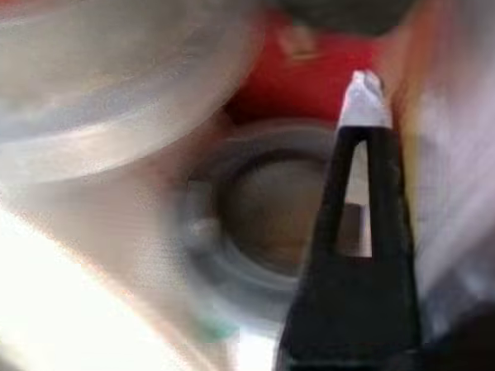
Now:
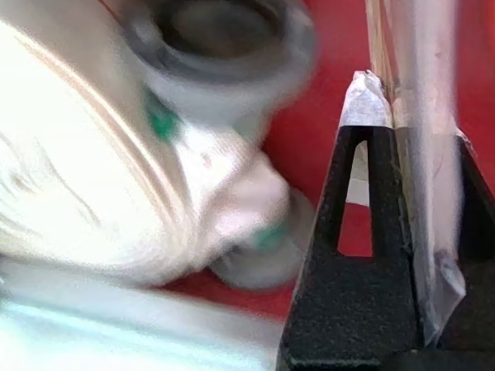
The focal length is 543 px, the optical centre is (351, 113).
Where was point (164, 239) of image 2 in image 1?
out of view
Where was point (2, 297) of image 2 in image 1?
out of view
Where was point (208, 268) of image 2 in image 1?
out of view
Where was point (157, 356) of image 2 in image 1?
out of view
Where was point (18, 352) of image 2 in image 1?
out of view
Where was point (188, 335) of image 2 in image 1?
out of view
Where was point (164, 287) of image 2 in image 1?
out of view
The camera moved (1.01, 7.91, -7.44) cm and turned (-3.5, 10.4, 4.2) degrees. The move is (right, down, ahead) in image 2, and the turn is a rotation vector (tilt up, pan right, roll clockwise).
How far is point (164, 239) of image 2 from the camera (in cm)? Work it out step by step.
Match in image 1: out of view, so can't triangulate
Depth by eye ~ 36.5 cm
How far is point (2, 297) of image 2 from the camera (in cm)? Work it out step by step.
Match in image 1: out of view, so can't triangulate
Depth by eye ~ 40.5 cm
